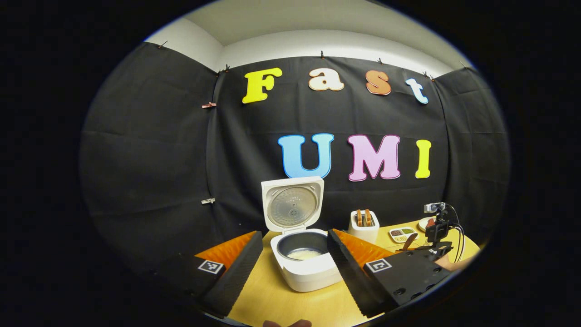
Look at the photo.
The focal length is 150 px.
Operator: which of pixel 390,110 and the white rice cooker at 305,268 does the camera see from farther away
Robot: Pixel 390,110
Operator: What is the depth value of pixel 391,86?
Robot: Approx. 673 millimeters
Operator: What depth would a depth sensor at the camera report for pixel 222,175?
Robot: Approx. 899 millimeters
